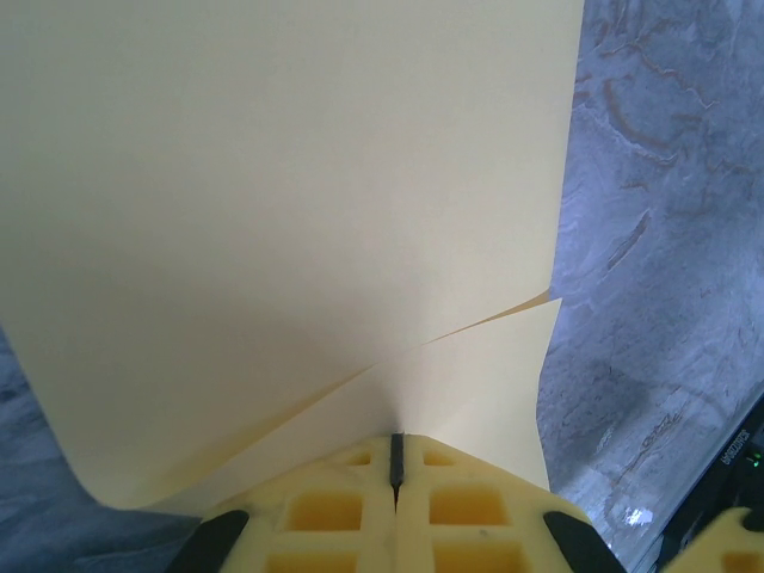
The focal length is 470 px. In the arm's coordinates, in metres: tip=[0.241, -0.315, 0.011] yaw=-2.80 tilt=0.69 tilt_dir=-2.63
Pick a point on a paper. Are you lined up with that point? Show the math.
Paper: at (264, 196)
Where the gripper would land if lowered vertically: (387, 457)
Offset right in the image ≈ -0.022 m
Offset up in the image ≈ 0.055 m
Image right, in the arm's axes = (cos(yaw), sin(yaw)) = (cos(-2.80), sin(-2.80)) = (-0.942, -0.335)
Image up, in the arm's axes = (-sin(yaw), cos(yaw)) = (0.335, -0.942)
Move = offset right · image right + offset up · image up = -0.022 · (-0.942, -0.335) + 0.055 · (0.335, -0.942) = (0.039, -0.044) m
Target = tip + move = (0.241, -0.315) + (0.039, -0.044) = (0.280, -0.359) m
Length of the move = √(0.039² + (-0.044)²) = 0.059 m
Lined up (within 0.02 m)? 0.059 ≥ 0.02, so no
